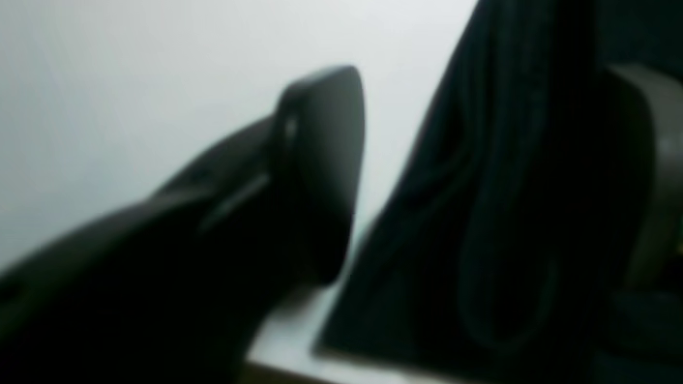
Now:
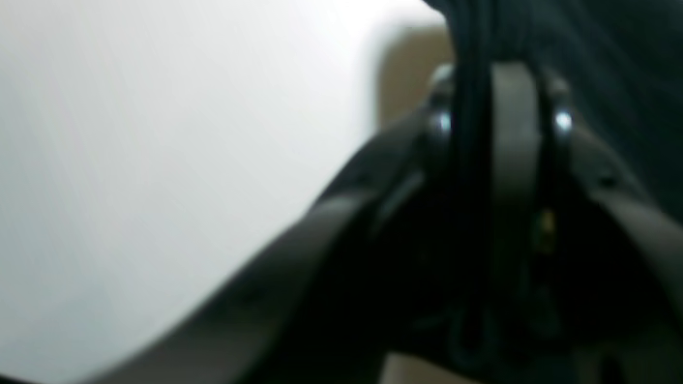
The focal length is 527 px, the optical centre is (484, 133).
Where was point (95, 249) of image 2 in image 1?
[74, 73]
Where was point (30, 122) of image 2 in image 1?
out of view
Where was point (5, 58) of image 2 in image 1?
out of view
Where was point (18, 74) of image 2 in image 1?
out of view
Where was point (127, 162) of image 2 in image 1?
out of view
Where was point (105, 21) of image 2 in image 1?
out of view
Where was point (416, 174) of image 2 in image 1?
on the gripper
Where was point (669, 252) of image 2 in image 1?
on the gripper
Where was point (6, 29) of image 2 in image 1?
out of view
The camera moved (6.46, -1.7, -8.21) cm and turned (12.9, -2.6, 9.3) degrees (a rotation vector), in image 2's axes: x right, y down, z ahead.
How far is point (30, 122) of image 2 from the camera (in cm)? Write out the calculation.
Match in image 1: out of view, so can't triangulate
Depth ~ 19.8 cm
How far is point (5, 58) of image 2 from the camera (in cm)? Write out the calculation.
Match in image 1: out of view, so can't triangulate
Depth ~ 20.1 cm
